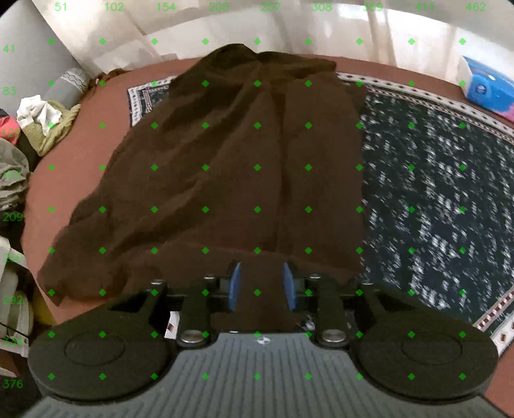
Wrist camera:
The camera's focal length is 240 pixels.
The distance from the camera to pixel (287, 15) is 36.2 centimetres.
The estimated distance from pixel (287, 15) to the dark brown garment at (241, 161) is 34.8 centimetres.
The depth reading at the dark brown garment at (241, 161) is 27.0 centimetres.
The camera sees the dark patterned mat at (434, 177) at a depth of 21.9 centimetres.
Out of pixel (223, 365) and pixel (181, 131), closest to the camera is pixel (223, 365).
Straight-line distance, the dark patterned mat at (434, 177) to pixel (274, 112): 21.8 centimetres.
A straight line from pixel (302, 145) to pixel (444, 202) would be 17.8 centimetres long.
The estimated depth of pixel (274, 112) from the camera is 30.1 centimetres.
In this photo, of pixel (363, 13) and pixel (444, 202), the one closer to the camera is pixel (444, 202).
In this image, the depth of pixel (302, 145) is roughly 26.9 centimetres.
